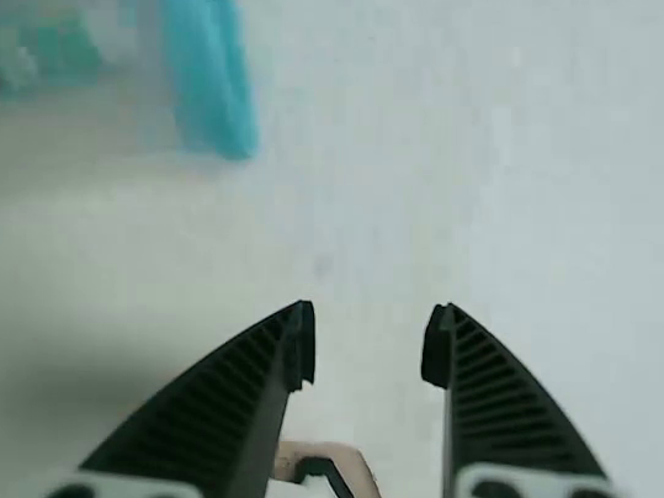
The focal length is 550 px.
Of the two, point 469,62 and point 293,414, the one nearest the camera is point 469,62.
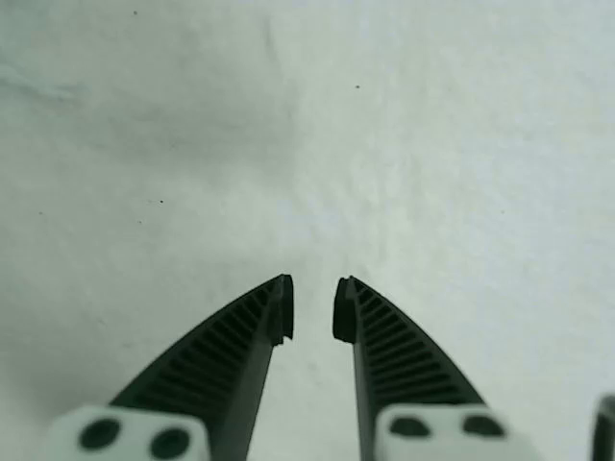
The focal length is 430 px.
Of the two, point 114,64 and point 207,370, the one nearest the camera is point 207,370.
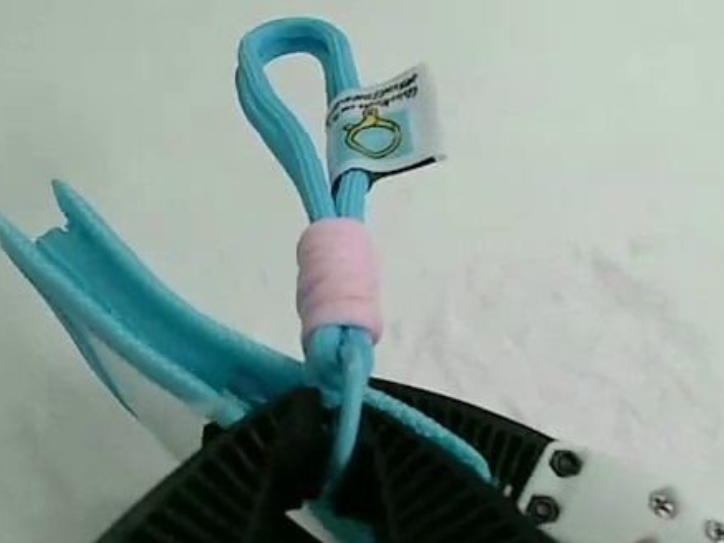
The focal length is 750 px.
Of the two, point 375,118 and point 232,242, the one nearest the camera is point 375,118.
